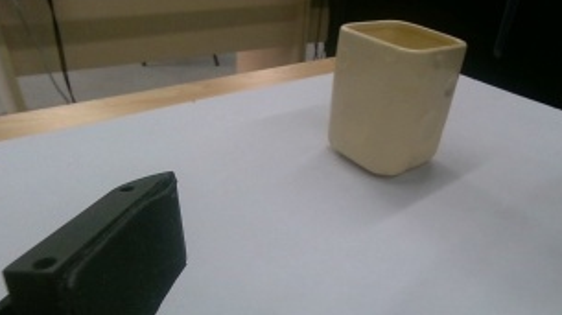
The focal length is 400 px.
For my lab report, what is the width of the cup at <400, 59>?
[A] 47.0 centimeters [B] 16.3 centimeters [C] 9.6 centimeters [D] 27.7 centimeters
C
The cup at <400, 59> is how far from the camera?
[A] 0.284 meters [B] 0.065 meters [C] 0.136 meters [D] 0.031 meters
A
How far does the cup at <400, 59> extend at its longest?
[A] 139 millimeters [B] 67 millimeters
A
